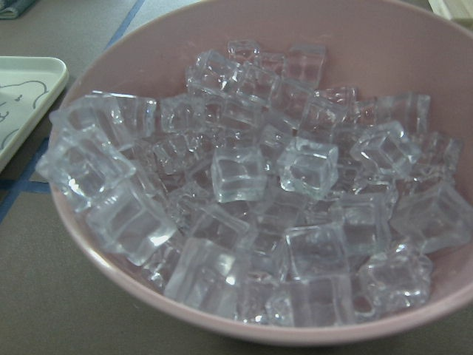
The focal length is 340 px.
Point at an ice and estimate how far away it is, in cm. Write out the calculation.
Position in the image: (239, 174)
Endpoints: (211, 175), (265, 172)
Size in pixels = sqrt((265 - 211)^2 + (175 - 172)^2) = 54 px
Physical size ≈ 2.7 cm
Distance = focal length * physical size / size in pixels = 340 * 2.7 / 54 = 17.0 cm
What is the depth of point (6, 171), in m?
0.265
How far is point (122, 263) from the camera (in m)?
0.113
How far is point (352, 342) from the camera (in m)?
0.087
